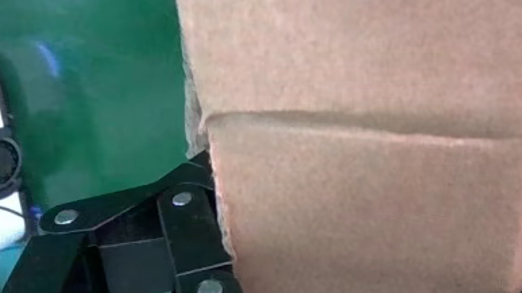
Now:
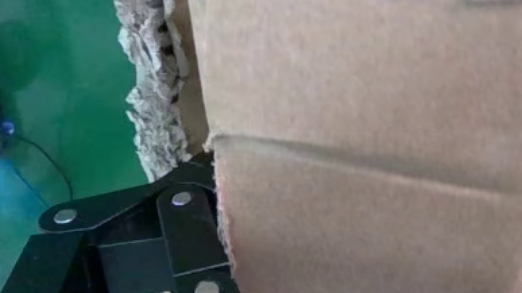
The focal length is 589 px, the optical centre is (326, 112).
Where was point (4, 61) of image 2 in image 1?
[36, 149]
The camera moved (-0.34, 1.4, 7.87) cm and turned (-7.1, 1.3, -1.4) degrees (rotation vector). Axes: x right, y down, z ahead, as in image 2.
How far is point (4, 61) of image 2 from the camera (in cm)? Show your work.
Same point in image 1: (36, 149)
Lens distortion: small
With the camera's turn undone = (36, 149) rotated by (7.1, -1.3, 1.4) degrees = (19, 69)
Disparity in x = 19 - 4 = 15 px
Pixels from centre = 19 - 326 = -307 px
Depth = (focal length * move right - pixels from centre * move ahead) / disparity = (589 * (-0.34) - (-307) * 7.87) / 15 = (-200.26 - (-2416.09)) / 15 = 2215.83 / 15 = 147.7 cm
